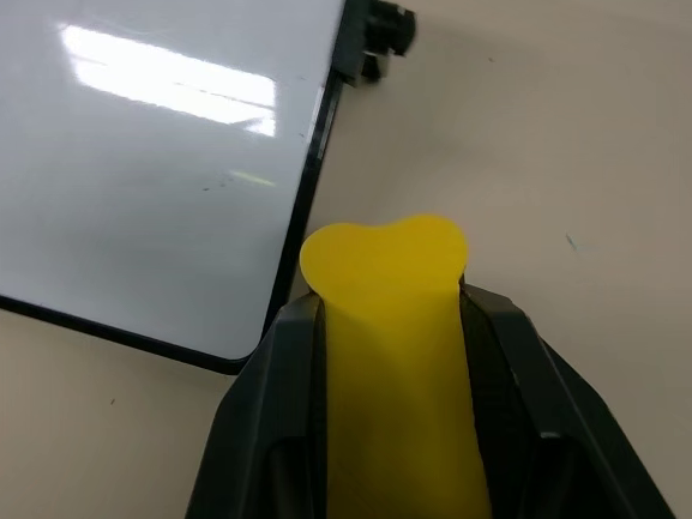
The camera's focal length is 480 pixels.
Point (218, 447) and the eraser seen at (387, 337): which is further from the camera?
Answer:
eraser seen at (387, 337)
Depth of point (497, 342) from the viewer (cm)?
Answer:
7.3
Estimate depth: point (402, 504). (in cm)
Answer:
7.7
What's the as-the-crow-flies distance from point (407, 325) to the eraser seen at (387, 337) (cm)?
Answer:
0.4
